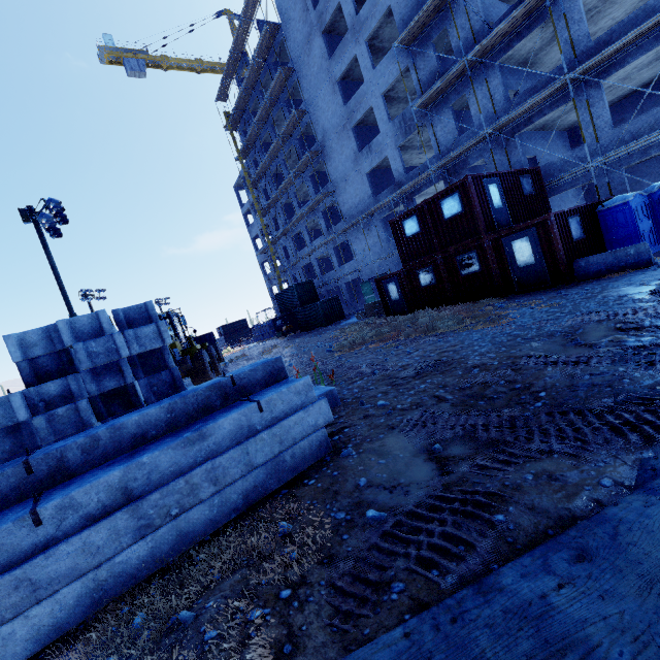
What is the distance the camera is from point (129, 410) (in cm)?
500

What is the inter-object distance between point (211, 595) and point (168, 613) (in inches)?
15.7

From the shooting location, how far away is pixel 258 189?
149 feet

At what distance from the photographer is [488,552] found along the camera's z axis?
7.99ft

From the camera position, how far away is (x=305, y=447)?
15.2 ft

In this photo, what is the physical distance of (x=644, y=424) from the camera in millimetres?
3170

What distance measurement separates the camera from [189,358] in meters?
14.3

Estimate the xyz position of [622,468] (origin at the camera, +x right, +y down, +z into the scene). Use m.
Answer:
(2.44, 1.16, 2.76)

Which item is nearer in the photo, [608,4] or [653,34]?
[653,34]

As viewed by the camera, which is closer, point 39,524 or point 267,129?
point 39,524

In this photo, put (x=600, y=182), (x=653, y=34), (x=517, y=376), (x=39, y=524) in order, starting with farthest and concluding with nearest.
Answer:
1. (x=600, y=182)
2. (x=653, y=34)
3. (x=517, y=376)
4. (x=39, y=524)

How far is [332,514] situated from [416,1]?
28.9 metres

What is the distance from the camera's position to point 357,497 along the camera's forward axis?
3561mm

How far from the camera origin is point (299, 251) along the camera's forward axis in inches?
1700

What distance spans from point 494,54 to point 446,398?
2189 centimetres

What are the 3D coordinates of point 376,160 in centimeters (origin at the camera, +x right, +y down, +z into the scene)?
(386, -1395, 2714)

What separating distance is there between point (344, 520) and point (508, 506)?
1517 millimetres

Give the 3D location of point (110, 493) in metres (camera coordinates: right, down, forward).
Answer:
(-2.22, 1.65, 3.34)

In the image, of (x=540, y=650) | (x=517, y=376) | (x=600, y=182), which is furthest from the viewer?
(x=600, y=182)

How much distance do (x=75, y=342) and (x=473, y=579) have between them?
210 inches

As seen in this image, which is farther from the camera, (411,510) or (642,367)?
(642,367)

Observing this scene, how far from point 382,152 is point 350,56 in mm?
7815

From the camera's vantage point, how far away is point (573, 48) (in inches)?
606
